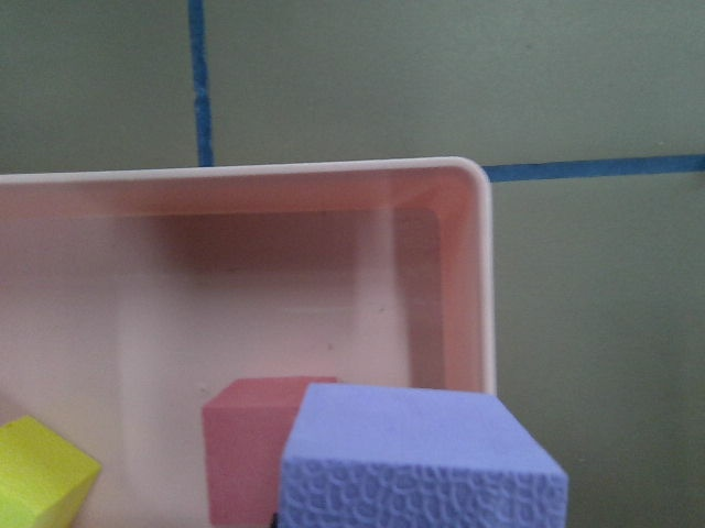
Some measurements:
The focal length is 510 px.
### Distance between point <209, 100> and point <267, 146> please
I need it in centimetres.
4.8 centimeters

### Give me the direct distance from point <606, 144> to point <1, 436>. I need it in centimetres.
40.5 centimeters

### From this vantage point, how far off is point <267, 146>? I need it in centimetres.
32.2 centimeters

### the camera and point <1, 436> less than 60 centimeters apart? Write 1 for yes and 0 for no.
1

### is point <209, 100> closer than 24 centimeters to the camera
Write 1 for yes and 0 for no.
0

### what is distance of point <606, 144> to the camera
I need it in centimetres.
30.5 centimeters

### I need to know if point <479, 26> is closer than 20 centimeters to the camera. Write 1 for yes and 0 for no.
0

